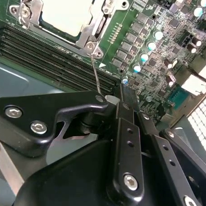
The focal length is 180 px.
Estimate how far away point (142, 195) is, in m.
0.061
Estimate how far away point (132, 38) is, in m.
0.183
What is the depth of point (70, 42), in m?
0.188
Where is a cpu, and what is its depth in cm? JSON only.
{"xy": [65, 15], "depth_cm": 17.1}
